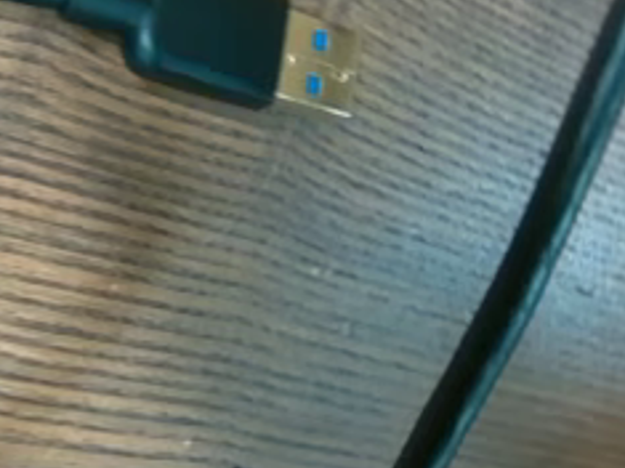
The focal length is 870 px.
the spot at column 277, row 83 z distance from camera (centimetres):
11.3
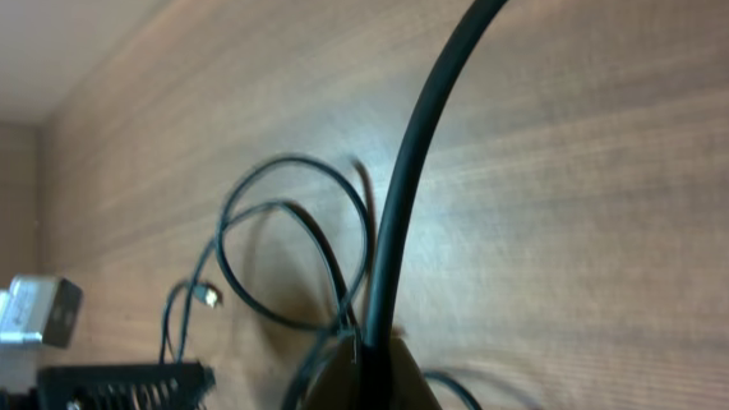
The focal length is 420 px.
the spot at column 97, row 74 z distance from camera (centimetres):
57.4
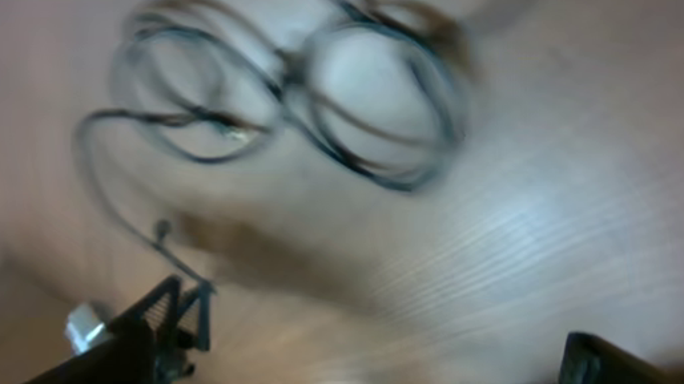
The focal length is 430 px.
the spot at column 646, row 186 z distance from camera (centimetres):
23.6
